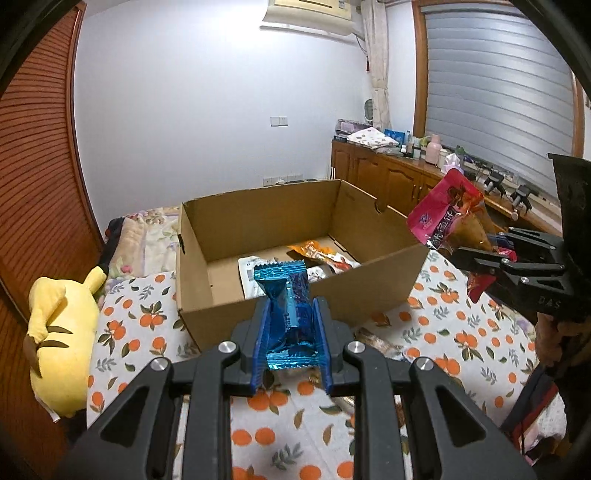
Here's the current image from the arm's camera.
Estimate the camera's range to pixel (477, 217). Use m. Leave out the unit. 0.150
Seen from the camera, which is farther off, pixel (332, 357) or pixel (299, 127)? pixel (299, 127)
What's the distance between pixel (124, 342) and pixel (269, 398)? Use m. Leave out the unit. 0.222
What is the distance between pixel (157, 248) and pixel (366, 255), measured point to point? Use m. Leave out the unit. 0.884
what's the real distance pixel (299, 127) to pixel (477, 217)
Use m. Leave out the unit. 2.170
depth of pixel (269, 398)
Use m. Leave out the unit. 0.206
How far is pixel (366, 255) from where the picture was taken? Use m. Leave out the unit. 0.389
